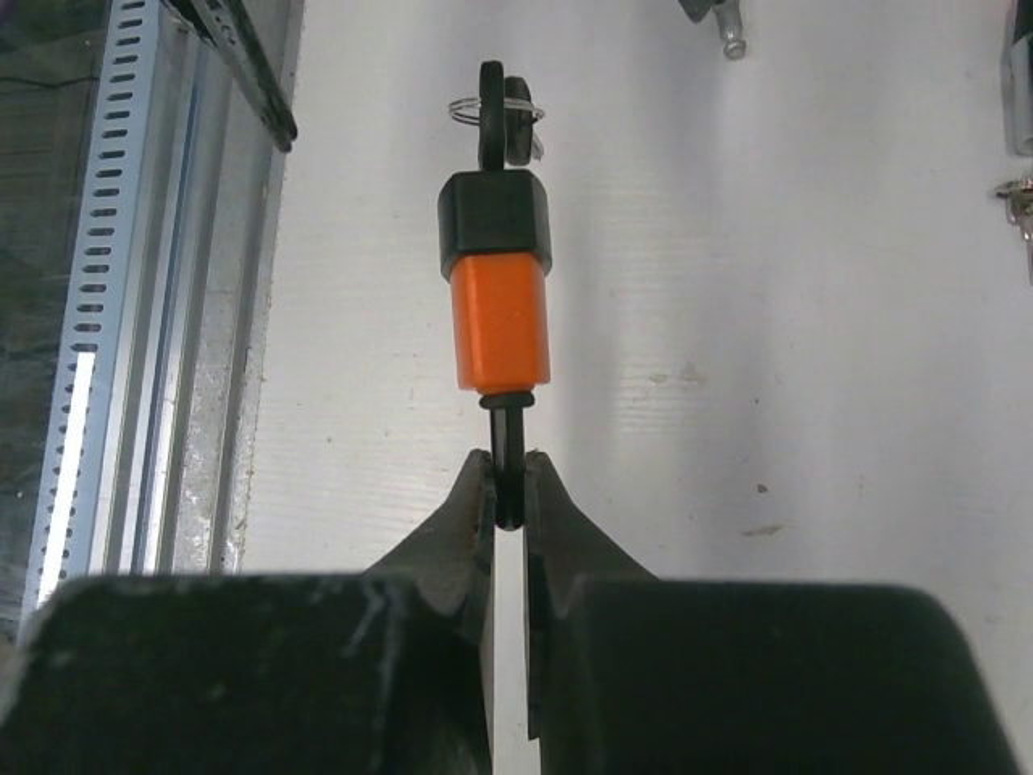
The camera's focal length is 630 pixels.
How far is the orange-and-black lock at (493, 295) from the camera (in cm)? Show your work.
Physical span ≈ 1.8 cm
Opposite edges: (452, 297), (544, 293)
Apparent span = √((544 − 452)² + (297 − 293)²) = 92 px
Distance = focal length × physical span / apparent span = 630 × 1.8 / 92 = 12.3 cm
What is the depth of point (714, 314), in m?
0.26
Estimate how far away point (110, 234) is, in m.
0.34
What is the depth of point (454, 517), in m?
0.10
